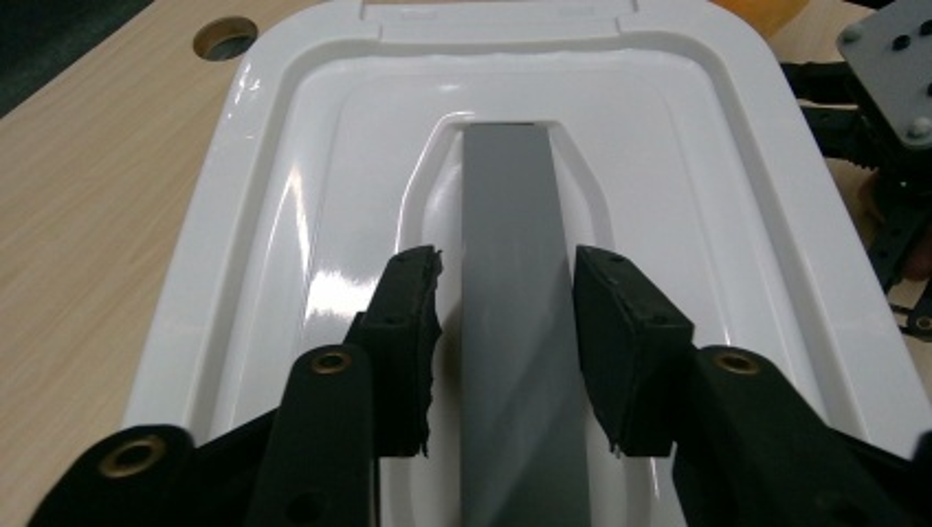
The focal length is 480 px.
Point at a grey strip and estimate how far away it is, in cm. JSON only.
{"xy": [526, 479], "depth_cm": 8.8}
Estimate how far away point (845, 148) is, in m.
0.216
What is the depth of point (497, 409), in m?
0.095
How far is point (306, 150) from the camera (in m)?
0.185
